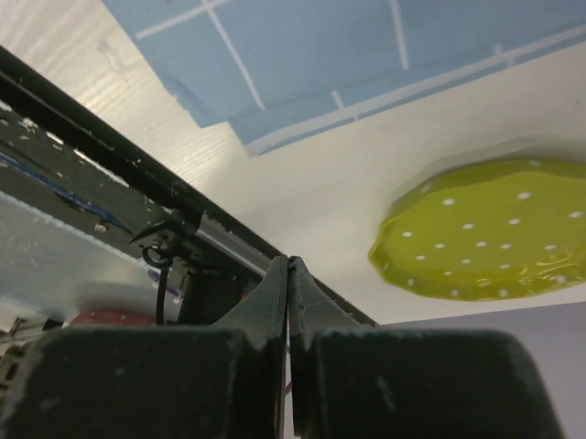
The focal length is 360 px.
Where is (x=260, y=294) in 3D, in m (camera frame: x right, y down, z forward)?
(-0.009, 0.021, 0.101)

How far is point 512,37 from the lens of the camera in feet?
0.55

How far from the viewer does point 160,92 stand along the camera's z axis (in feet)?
0.71

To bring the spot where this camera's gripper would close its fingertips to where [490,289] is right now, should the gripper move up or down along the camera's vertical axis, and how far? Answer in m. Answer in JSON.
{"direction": "down", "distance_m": 0.051}

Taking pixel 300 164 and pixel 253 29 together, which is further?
pixel 300 164

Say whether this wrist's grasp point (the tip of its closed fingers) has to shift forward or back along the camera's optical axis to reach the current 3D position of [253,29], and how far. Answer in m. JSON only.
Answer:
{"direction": "forward", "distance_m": 0.028}

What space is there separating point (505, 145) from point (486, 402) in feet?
0.77

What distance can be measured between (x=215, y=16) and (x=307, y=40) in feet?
0.15

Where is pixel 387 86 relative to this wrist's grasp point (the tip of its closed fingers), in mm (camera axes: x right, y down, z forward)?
(54, -91, 47)

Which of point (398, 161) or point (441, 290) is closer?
point (398, 161)

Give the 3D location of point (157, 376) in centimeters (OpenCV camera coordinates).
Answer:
(-1.2, 1.4, 3.2)

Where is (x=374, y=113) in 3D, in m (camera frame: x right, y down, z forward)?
(0.048, -0.064, 0.212)

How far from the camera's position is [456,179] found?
0.23m

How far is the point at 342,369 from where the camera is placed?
0.03 metres

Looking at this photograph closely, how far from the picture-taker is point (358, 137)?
0.755 feet

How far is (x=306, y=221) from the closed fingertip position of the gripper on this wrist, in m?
0.17

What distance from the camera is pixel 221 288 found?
1.233 ft

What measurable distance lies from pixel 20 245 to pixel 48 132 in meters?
0.23

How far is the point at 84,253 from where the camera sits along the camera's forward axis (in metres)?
0.41

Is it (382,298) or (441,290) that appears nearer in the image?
(441,290)

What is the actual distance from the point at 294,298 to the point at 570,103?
199mm

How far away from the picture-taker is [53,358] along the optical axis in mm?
33

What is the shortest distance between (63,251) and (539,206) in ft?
1.54

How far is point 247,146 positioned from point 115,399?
225 mm

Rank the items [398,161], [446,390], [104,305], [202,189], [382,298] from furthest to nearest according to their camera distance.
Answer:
[104,305], [382,298], [202,189], [398,161], [446,390]

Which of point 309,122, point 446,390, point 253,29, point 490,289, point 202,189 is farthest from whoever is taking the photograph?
point 490,289

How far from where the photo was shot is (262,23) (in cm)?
17.5
